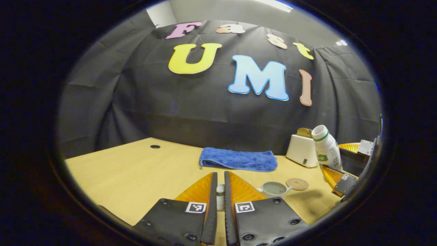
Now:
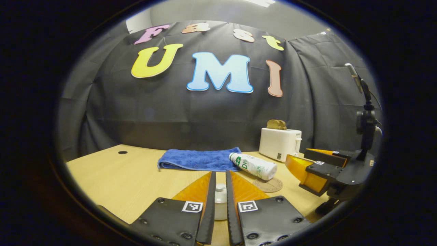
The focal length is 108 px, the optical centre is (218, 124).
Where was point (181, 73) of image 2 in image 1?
[221, 74]
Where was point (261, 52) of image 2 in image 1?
[294, 60]
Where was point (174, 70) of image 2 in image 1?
[214, 70]
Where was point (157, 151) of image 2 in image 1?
[192, 148]
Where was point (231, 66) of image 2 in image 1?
[270, 72]
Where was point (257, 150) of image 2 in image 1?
[284, 154]
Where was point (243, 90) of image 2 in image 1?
[280, 97]
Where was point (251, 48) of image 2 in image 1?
[285, 55]
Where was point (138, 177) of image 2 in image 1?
[180, 174]
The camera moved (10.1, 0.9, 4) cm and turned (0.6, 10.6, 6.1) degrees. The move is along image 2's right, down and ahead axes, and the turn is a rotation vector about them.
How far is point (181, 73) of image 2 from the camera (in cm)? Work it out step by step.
Match in image 1: (221, 74)
Lens distortion: too large to triangulate
Depth by eye ≈ 57.2 cm
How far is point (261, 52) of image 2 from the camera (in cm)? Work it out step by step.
Match in image 1: (294, 60)
Lens distortion: too large to triangulate
Depth by eye ≈ 63.4 cm
